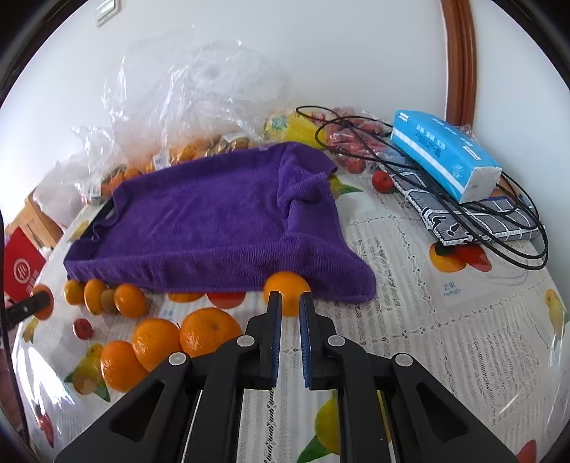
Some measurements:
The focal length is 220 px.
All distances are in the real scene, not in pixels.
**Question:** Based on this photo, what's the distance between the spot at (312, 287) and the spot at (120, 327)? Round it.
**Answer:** 19 cm

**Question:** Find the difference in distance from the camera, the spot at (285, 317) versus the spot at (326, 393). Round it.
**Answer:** 4 cm

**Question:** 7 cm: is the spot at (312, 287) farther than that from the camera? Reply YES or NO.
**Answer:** YES

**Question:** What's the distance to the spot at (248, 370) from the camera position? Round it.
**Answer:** 7 cm

